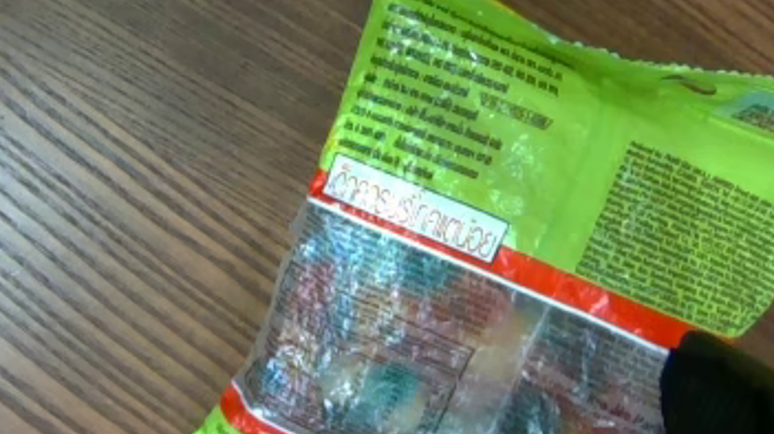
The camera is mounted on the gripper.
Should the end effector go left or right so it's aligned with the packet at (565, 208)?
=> Right
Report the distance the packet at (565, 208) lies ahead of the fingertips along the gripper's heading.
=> 3.5 in
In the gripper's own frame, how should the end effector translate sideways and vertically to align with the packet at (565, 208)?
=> Right by 2.7 in / down by 1.2 in
